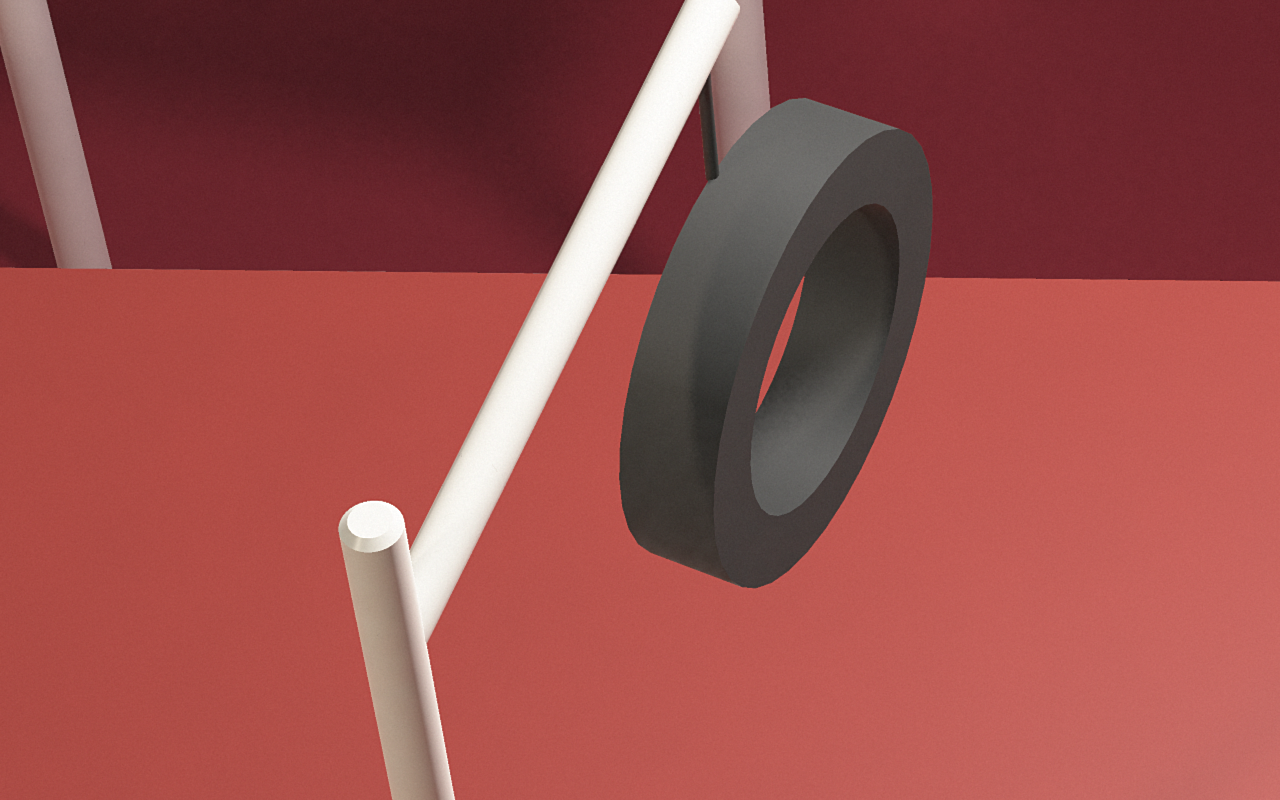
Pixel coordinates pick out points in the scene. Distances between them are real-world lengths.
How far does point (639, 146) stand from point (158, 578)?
1.297ft

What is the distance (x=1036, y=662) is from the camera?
1242 millimetres

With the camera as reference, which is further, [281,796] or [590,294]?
[281,796]

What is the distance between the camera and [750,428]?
0.983 metres

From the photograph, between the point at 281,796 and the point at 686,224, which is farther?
the point at 281,796

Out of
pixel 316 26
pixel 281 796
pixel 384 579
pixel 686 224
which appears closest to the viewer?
pixel 384 579

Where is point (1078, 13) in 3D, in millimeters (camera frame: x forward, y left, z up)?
(2459, -245, 216)

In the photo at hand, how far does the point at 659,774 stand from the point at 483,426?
33.1 centimetres

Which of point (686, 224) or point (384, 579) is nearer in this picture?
point (384, 579)

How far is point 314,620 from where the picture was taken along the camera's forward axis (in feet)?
4.169

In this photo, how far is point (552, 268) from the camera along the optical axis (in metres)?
0.926

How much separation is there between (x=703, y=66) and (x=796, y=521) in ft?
0.455

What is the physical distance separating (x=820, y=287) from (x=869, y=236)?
0.023m

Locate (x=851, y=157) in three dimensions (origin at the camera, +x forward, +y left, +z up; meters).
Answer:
(0.985, -0.047, 0.054)

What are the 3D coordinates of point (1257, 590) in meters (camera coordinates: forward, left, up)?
(1.252, -0.176, -0.054)

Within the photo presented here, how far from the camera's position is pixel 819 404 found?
1.052 metres

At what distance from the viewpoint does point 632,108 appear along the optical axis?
937 millimetres

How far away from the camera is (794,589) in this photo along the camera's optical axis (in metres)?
1.265

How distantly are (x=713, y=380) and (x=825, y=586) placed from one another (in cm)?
30.7

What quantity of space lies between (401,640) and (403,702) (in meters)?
0.020

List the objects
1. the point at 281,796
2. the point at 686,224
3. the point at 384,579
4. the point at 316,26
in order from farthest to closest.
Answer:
the point at 316,26, the point at 281,796, the point at 686,224, the point at 384,579

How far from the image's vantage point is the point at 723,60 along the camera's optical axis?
6.800 ft

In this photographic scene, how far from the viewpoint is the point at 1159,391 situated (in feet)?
4.275
